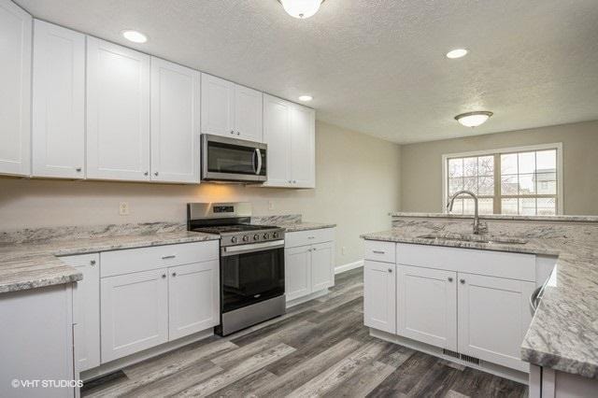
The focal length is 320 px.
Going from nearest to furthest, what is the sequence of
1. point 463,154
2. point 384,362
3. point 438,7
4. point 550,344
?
point 550,344
point 438,7
point 384,362
point 463,154

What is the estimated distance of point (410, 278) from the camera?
8.34ft

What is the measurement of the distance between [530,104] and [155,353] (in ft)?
16.2

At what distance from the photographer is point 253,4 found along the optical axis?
1.98m

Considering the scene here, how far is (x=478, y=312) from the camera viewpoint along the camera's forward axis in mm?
2215

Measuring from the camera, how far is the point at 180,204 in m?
3.17

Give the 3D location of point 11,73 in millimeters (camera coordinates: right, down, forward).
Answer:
(-1761, -770, 1967)

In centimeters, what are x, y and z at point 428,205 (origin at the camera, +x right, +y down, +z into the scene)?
(270, 13, 670)

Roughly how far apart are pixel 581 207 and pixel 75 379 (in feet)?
21.4

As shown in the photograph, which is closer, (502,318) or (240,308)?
(502,318)

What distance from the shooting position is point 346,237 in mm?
5387

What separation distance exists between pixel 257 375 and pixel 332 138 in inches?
147

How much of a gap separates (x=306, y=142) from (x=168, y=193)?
70.7 inches

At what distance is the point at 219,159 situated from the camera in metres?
3.06

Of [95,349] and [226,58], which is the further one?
[226,58]

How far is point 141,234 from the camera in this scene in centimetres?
284

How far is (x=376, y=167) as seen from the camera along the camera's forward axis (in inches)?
245

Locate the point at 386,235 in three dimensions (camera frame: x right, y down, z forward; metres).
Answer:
(0.74, 0.31, 2.72)

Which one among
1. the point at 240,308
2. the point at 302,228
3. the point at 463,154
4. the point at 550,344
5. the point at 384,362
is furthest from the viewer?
the point at 463,154

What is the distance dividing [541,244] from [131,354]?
2.97 m

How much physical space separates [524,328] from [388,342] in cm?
104

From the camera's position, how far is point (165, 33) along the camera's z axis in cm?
231

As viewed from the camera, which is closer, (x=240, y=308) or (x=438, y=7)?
(x=438, y=7)
